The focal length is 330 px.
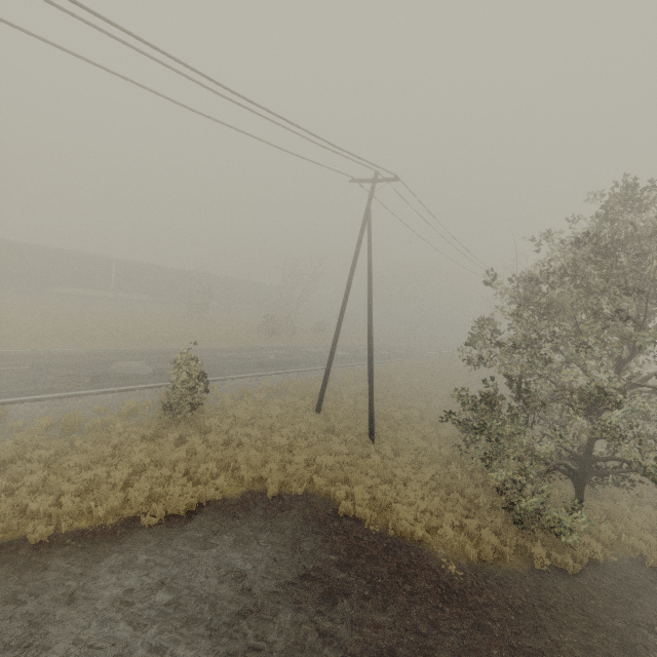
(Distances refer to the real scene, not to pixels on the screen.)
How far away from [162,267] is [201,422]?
3497 cm

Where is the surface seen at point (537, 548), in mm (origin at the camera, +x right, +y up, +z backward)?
(6036, -6363, -9492)

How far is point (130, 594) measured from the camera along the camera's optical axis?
677cm

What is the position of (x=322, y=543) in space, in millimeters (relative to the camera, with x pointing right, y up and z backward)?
(-155, -5892, -9000)

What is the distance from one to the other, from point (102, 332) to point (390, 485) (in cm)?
2277

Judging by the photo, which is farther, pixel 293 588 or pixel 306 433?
pixel 306 433

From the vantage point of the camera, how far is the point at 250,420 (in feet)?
49.2

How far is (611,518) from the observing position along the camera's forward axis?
12906 mm

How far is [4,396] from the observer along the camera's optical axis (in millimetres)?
12820

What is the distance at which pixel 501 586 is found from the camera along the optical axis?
864cm

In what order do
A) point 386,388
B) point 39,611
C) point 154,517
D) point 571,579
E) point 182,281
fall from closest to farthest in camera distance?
1. point 39,611
2. point 154,517
3. point 571,579
4. point 386,388
5. point 182,281

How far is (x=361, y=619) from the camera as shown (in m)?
7.11

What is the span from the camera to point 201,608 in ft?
22.2

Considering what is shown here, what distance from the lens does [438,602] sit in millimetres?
7855

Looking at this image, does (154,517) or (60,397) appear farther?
(60,397)

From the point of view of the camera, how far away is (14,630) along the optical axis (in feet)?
19.0

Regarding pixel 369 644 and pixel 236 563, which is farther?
pixel 236 563

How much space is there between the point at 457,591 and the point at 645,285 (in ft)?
31.0

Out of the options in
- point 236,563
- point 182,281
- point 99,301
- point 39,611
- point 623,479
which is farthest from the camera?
point 182,281

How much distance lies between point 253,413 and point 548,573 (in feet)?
39.1

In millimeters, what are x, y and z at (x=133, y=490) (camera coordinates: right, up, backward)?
(-5492, -4564, -9273)
